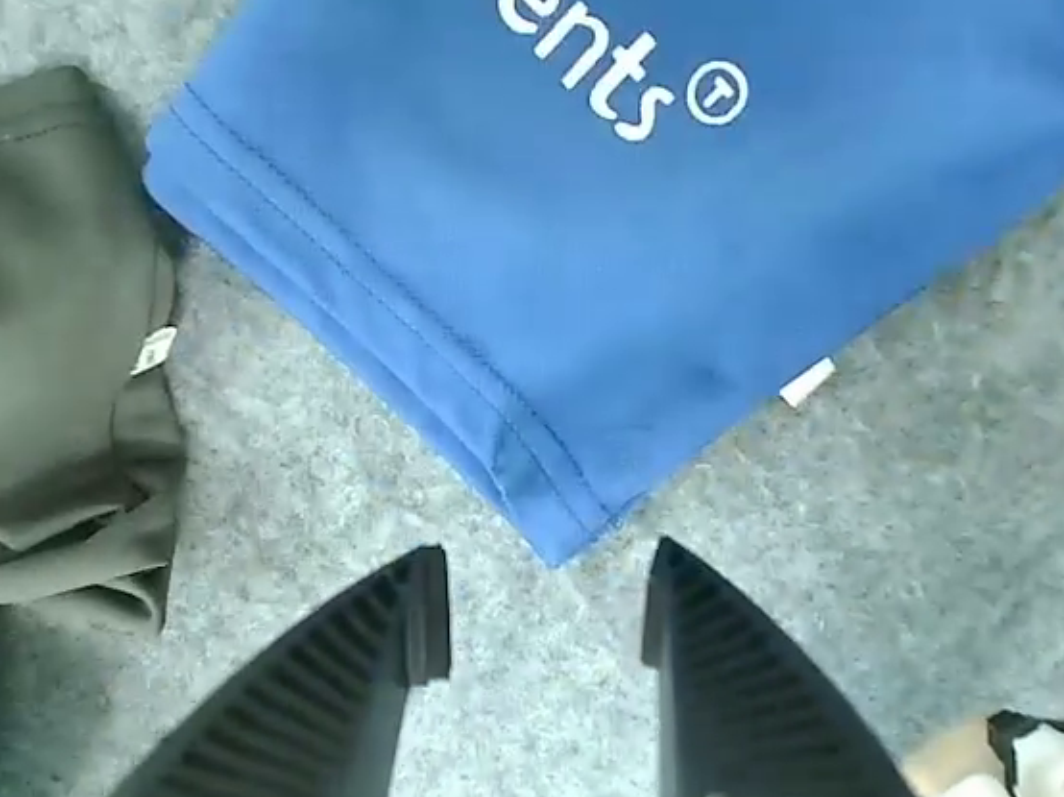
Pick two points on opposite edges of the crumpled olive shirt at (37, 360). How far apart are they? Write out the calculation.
True size ≈ 12.3 cm
Endpoints: (37, 73), (37, 602)
Apparent size = 602 − 73 = 529 px
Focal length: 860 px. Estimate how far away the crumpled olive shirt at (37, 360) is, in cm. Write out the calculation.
Distance = focal length × true size / apparent size = 860 × 12.3 / 529 = 20.0 cm
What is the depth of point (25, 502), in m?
0.201
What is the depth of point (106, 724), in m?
0.262
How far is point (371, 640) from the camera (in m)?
0.111
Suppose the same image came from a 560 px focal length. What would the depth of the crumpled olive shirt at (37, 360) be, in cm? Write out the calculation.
Distance = focal length × true size / apparent size = 560 × 12.3 / 529 = 13.0 cm
